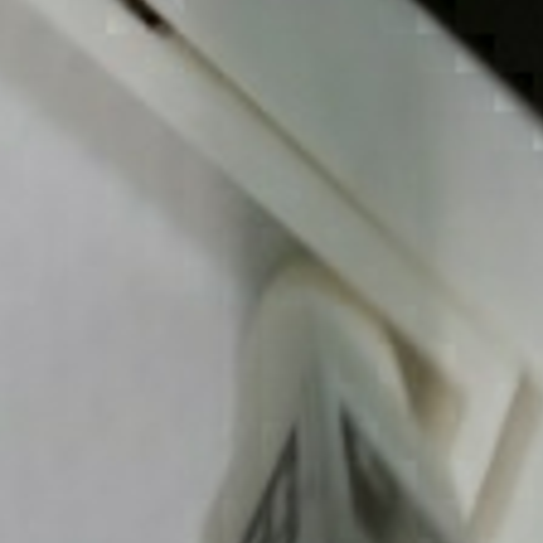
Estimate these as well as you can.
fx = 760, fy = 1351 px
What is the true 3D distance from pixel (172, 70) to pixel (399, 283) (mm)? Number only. 43
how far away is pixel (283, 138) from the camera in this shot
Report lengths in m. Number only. 0.126
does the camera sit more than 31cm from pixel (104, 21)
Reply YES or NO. NO
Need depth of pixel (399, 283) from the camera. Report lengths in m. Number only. 0.129
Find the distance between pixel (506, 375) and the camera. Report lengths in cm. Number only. 13.0
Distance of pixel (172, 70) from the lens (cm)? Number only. 12.5
